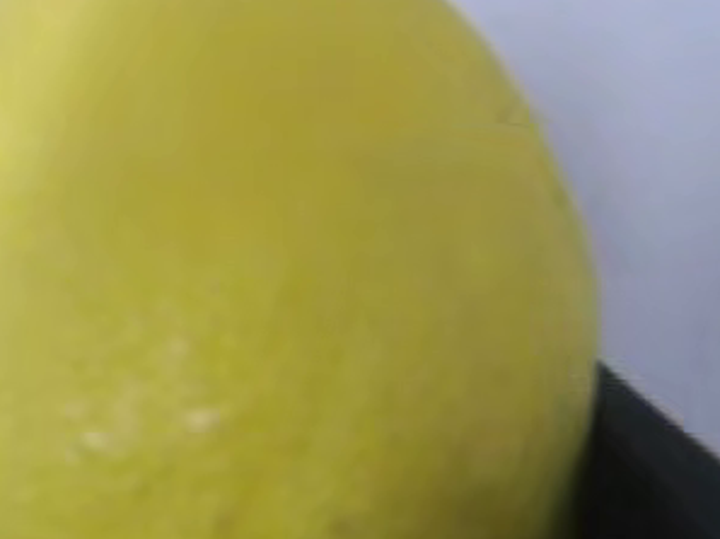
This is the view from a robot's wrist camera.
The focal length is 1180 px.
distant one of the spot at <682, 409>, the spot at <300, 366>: The spot at <682, 409>
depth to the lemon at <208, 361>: 0.07 m
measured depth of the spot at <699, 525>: 0.09 m
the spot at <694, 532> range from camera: 0.09 m
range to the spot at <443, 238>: 0.08 m
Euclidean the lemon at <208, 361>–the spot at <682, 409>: 0.18 m
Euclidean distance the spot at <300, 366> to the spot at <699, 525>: 0.03 m
